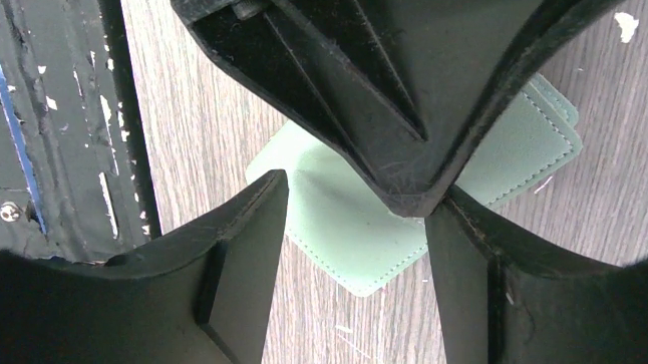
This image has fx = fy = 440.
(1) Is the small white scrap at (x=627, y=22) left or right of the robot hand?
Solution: Right
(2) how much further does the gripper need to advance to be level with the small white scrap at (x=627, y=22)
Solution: 3.7 centimeters
